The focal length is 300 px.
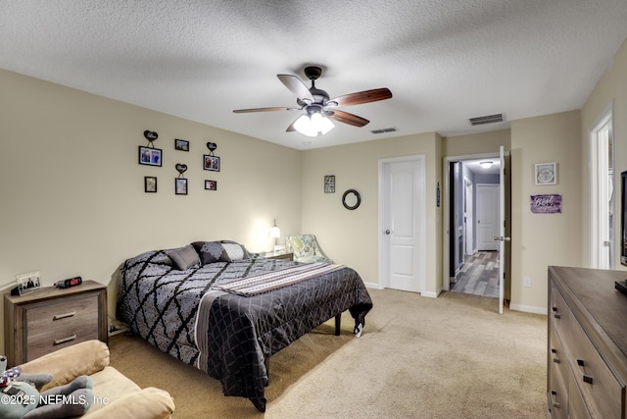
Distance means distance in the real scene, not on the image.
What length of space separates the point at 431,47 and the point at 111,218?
3.48m

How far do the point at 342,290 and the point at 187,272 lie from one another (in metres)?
1.62

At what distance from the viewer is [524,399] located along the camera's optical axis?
7.04ft

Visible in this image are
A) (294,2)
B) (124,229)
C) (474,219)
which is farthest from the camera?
(474,219)

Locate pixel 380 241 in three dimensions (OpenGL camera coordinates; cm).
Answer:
(113, -55, -514)

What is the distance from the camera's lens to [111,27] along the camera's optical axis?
2004 millimetres

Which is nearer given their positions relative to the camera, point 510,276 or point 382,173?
point 510,276

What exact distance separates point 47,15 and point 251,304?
2.24m

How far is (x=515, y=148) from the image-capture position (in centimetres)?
400

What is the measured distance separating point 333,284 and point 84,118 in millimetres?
3015

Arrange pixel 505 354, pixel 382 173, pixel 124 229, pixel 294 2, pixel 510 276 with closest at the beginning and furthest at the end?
1. pixel 294 2
2. pixel 505 354
3. pixel 124 229
4. pixel 510 276
5. pixel 382 173

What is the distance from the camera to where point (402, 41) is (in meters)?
2.17

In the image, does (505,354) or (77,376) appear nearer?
(77,376)

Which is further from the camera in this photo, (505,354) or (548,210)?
(548,210)

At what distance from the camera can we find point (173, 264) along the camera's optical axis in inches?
134

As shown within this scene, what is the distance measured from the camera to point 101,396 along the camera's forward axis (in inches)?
53.0

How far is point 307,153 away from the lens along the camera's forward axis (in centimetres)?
596

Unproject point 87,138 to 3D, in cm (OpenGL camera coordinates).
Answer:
(-231, 72, -312)

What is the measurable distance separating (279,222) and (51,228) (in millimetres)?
3184

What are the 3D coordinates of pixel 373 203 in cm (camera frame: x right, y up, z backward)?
(103, 10, -521)

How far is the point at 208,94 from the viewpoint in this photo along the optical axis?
3.16m

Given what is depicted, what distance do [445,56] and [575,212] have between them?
2744 millimetres

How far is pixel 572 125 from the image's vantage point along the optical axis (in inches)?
143
